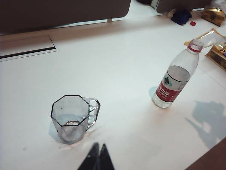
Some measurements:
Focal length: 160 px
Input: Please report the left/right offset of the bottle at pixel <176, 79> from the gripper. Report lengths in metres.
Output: Approximately 0.165 metres right.
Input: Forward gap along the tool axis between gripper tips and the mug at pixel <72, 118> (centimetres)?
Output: 26.3 centimetres more.
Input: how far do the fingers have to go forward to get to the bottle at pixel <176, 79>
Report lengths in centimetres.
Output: 31.3 centimetres in the pointing direction.
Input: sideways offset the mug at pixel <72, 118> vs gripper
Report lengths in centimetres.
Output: It comes to 10.8 centimetres left.
